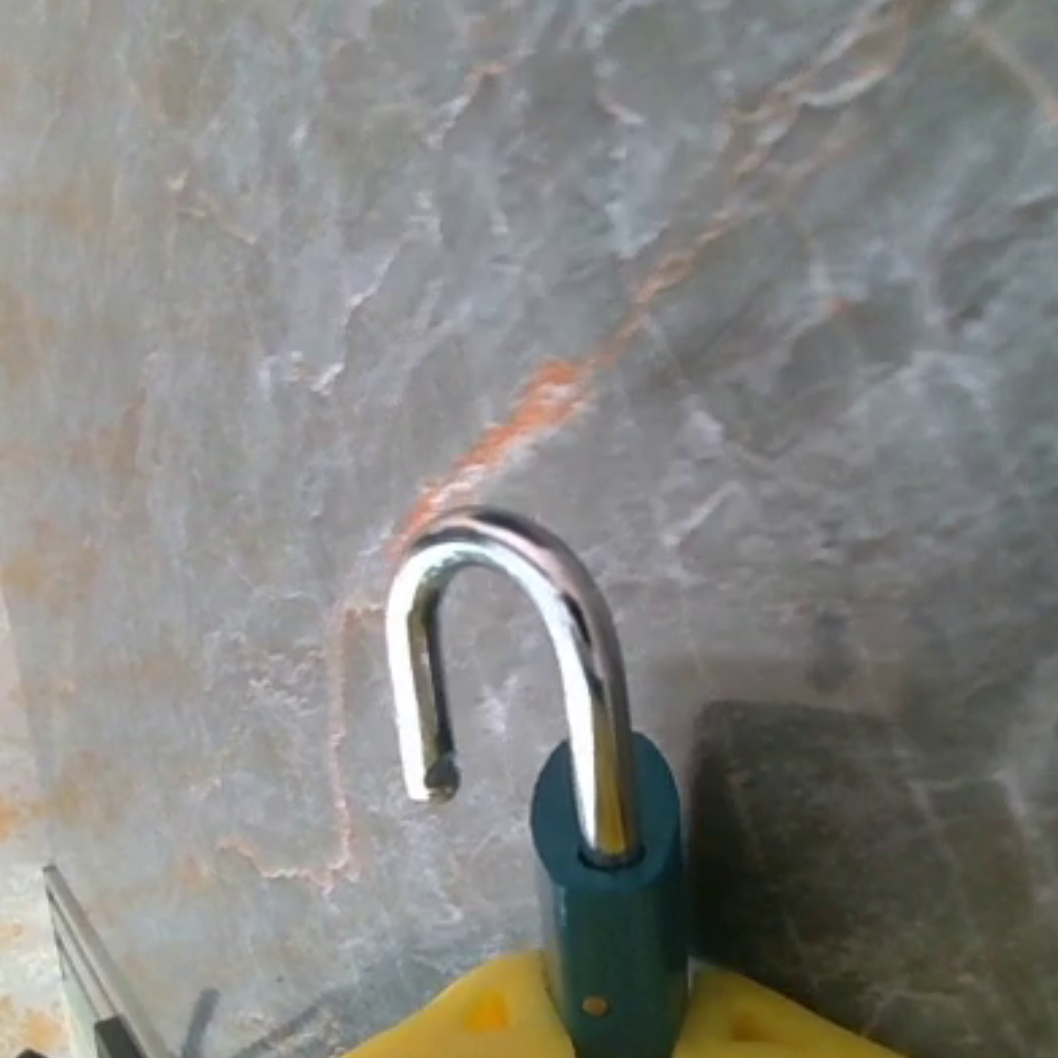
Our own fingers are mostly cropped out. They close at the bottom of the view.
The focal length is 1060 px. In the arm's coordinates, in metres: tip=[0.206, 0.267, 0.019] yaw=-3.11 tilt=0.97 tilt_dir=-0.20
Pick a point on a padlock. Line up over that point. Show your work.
Padlock: pixel (608, 897)
Going straight down, the gripper lands at: (706, 1006)
Error right in the image ≈ 0.011 m (measured in the arm's xy plane; from this camera angle, the point appears left of the landing spot)
Error up in the image ≈ 0.021 m
Image right, in the arm's axes = (cos(yaw), sin(yaw)) = (cos(-3.11), sin(-3.11)) = (-1.000, -0.032)
Image up, in the arm's axes = (-sin(yaw), cos(yaw)) = (0.032, -1.000)
Move = error right × image right + error up × image up = 0.011 × (-1.000, -0.032) + 0.021 × (0.032, -1.000) = (-0.010, -0.021) m
New position = tip + move = (0.206, 0.267) + (-0.010, -0.021) = (0.196, 0.246) m
Distance to move = √((-0.010)² + (-0.021)²) = 0.023 m
Lined up already (within 0.02 m)? 0.023 ≥ 0.02, so no
